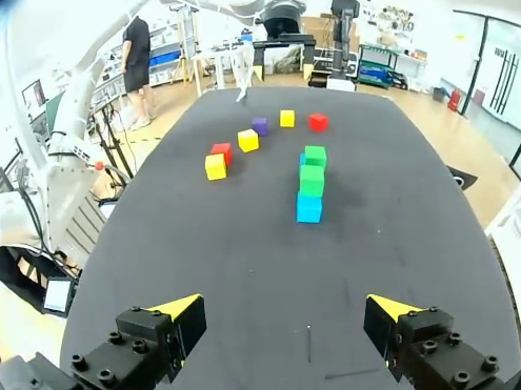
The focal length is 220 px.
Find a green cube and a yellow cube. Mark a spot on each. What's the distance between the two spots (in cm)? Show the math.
Green cube: at (311, 172), depth ≈ 27.6 cm
Yellow cube: at (215, 162), depth ≈ 33.5 cm
Difference in the image plane ≈ 15.1 cm
Depth difference = 33.5 - 27.6 = 5.9 cm
Total distance = √(difference in the image plane² + depth difference²) = √(15.1² + 5.9²) = 16.2 cm
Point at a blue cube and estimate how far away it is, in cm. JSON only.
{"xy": [308, 206], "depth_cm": 28.3}
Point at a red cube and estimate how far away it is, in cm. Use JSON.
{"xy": [318, 120], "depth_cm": 44.6}
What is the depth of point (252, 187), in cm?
34.4
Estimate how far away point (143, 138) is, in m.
1.935
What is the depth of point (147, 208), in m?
0.309
